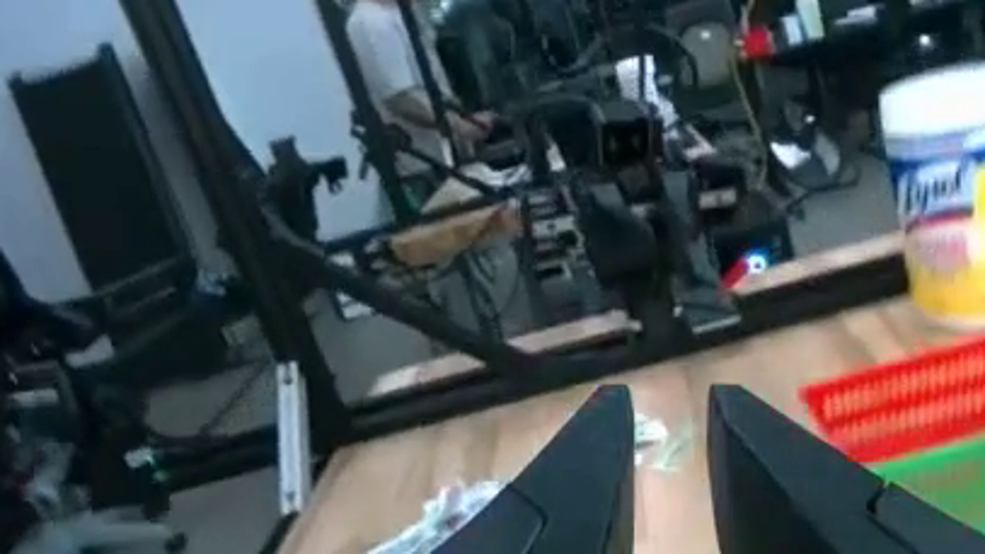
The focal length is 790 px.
What forward advance puts the fingertips level with the green bin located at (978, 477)?
roughly 29.3 centimeters

Distance and direction, both horizontal and vertical, from the gripper's aim to the green bin?
20.1 centimeters to the right, then 20.1 centimeters down

